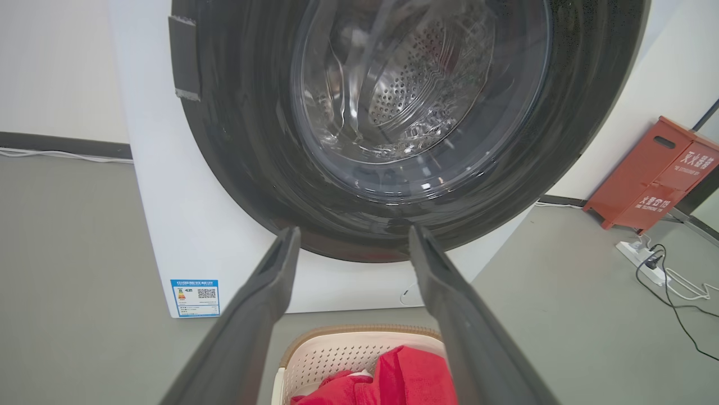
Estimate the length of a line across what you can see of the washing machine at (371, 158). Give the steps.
True size ~ 55.0 cm
Edges: (134, 158), (576, 158)
Apparent size = 576 - 134 = 442 px
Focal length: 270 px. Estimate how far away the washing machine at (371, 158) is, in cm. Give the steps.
Depth = focal length * true size / apparent size = 270 * 55.0 / 442 = 33.6 cm
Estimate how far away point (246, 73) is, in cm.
24.6
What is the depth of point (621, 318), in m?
0.753
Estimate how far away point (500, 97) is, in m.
0.355
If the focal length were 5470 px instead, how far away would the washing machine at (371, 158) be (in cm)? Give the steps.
Depth = focal length * true size / apparent size = 5470 * 55.0 / 442 = 680.7 cm
